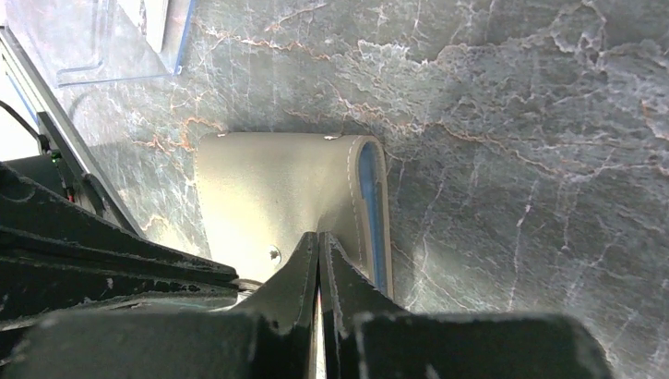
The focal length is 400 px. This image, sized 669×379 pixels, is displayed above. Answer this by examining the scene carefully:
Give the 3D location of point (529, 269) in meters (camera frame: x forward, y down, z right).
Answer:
(0.114, 0.023, 0.055)

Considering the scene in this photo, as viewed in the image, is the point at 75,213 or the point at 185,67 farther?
the point at 185,67

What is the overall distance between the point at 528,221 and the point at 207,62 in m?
0.168

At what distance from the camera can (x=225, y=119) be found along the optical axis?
0.206 meters

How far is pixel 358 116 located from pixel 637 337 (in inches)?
4.00

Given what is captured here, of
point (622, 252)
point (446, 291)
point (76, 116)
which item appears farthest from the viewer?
point (76, 116)

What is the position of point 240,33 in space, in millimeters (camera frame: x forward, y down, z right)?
(179, -70, -43)

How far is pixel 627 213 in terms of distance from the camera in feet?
0.309

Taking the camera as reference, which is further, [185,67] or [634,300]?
[185,67]

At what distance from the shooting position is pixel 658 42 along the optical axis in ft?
0.274

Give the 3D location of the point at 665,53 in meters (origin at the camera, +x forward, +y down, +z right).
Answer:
(0.083, -0.028, 0.068)

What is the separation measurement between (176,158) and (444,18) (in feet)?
0.662

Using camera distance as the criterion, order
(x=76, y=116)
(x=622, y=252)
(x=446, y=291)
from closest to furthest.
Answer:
1. (x=622, y=252)
2. (x=446, y=291)
3. (x=76, y=116)

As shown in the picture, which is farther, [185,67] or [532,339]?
[185,67]

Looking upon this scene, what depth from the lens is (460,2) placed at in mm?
109

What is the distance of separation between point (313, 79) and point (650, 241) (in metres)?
0.115

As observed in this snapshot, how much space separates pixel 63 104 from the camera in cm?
43.1

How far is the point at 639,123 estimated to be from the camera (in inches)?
3.49

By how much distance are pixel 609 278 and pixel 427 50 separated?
78 mm

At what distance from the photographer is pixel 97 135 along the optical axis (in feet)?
1.224

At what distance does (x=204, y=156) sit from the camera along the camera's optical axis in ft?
0.631

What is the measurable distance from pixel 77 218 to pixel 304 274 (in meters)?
0.063

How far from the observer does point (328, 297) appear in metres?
0.086
